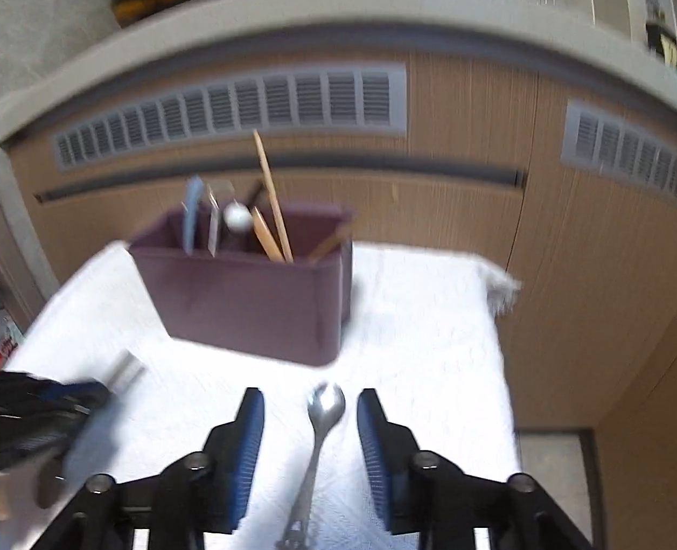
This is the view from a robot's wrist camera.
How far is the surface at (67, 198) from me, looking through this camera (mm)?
469

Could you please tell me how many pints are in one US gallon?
There are eight US pints in one US gallon.

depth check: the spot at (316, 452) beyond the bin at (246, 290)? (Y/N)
N

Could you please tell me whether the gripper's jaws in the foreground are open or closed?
The gripper's jaws are open.

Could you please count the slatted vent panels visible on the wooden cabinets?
There are two slatted vent panels on the cabinets.

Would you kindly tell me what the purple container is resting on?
The purple container is resting on a white cloth.

